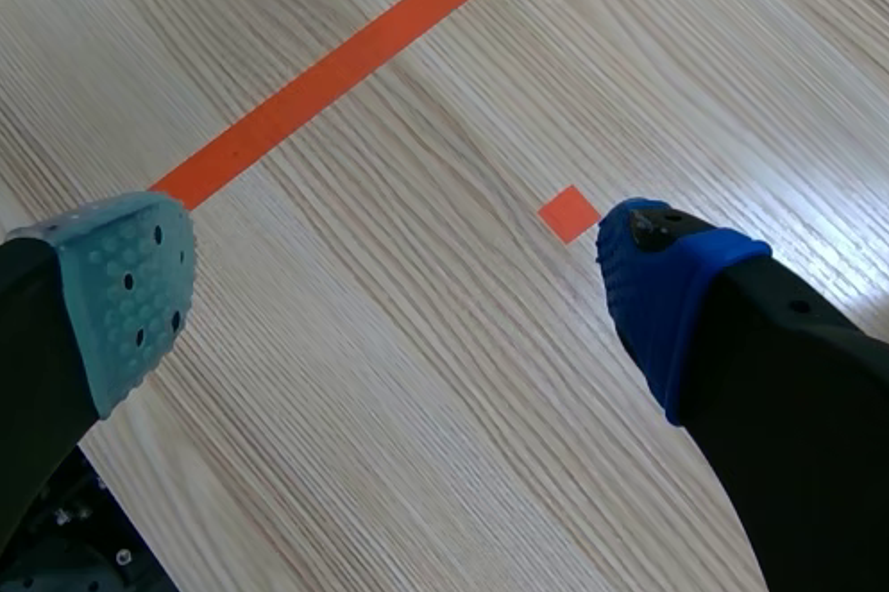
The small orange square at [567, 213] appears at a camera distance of 11.9 inches.
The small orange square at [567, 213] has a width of 0.8 inches.
